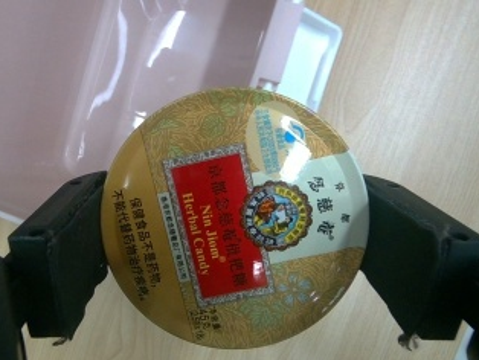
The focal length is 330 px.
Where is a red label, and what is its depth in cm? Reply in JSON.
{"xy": [211, 185], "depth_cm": 8.3}
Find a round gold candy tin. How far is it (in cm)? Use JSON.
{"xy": [235, 209], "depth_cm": 8.3}
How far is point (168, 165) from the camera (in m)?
0.083
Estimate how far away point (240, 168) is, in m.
0.082
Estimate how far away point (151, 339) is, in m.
0.281
